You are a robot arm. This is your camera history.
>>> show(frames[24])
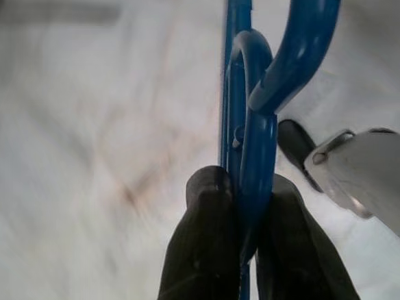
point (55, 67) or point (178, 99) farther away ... point (55, 67)
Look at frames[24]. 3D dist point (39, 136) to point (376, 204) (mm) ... 863
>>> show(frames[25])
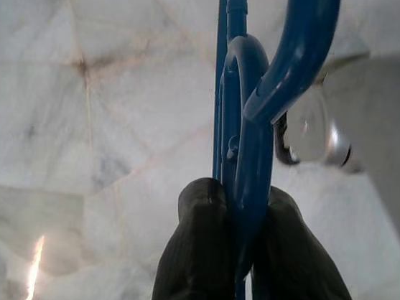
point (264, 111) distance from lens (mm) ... 61
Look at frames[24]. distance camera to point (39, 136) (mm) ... 819
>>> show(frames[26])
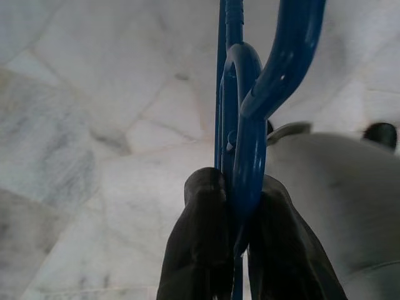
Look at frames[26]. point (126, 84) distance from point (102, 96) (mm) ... 72
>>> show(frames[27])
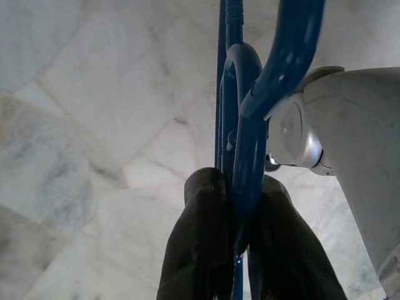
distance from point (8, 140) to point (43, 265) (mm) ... 397
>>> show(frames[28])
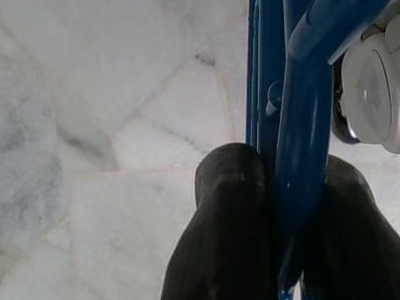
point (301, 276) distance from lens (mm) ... 79
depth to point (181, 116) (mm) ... 656
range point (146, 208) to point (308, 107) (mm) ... 675
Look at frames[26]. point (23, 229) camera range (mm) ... 756
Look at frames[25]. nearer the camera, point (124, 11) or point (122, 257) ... point (124, 11)
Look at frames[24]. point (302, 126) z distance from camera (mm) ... 641
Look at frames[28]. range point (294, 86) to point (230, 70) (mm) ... 562
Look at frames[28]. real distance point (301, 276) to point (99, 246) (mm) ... 733
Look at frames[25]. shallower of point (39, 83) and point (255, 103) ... point (255, 103)
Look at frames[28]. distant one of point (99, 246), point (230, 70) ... point (99, 246)
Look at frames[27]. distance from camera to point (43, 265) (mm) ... 782
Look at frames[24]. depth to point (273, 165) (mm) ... 71
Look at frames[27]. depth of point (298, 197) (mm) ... 645
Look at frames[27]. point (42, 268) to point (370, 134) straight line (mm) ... 955
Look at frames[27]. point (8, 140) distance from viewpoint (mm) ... 678
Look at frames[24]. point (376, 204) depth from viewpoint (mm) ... 208
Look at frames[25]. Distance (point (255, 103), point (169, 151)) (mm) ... 626
